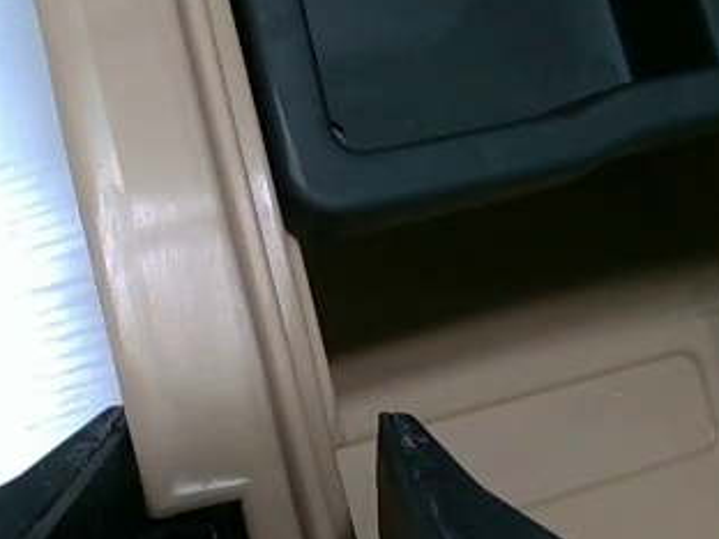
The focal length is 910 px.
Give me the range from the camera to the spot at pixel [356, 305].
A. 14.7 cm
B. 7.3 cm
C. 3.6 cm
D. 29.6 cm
D.
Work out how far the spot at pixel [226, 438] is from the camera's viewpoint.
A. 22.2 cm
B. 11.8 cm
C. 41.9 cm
B.
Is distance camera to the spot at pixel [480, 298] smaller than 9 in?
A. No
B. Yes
A.
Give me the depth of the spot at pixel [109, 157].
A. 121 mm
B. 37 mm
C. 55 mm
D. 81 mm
A.
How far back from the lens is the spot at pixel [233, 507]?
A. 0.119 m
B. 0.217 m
A.
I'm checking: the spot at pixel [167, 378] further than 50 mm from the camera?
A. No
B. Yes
B.
